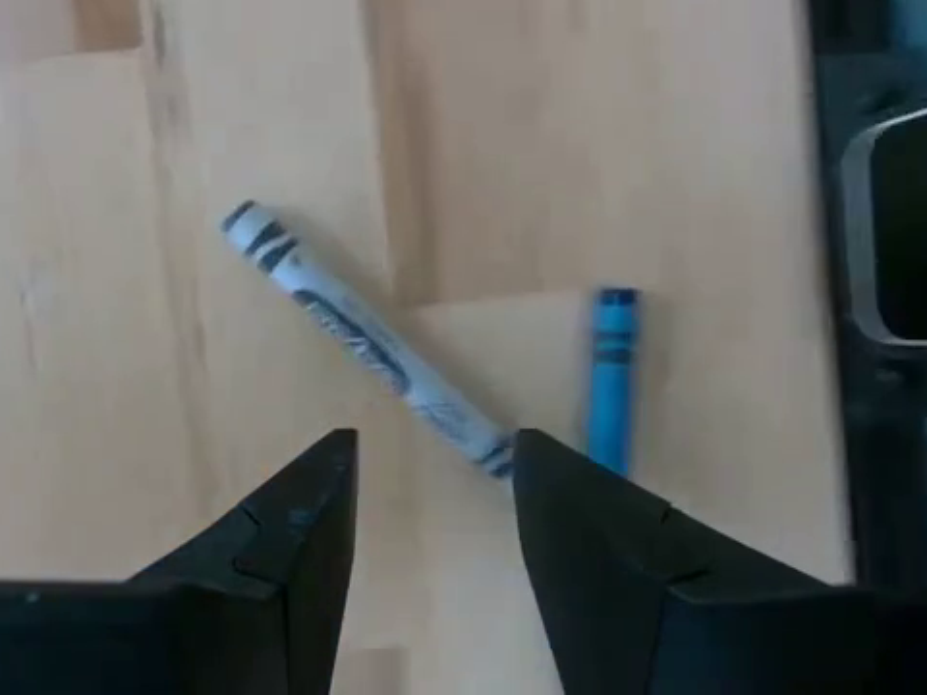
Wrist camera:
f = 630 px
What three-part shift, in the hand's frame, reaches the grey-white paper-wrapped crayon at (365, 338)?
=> 0.014 m to the left; 0.015 m up; 0.022 m forward
